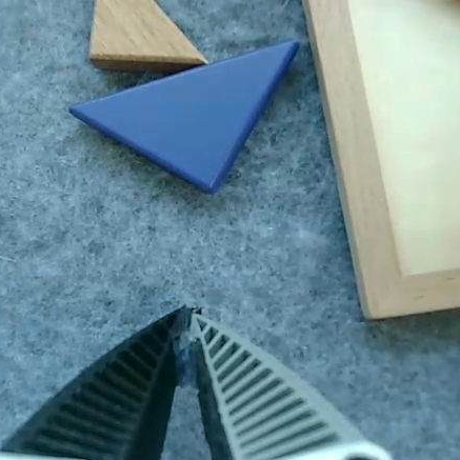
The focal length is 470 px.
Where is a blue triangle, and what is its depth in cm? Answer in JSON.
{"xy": [193, 117], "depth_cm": 12.7}
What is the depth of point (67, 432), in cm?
8.5
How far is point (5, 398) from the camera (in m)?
0.137
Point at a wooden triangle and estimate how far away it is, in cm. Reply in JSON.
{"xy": [136, 32], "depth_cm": 13.2}
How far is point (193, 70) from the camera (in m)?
0.128
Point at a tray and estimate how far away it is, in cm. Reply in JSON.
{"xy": [366, 211], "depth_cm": 12.3}
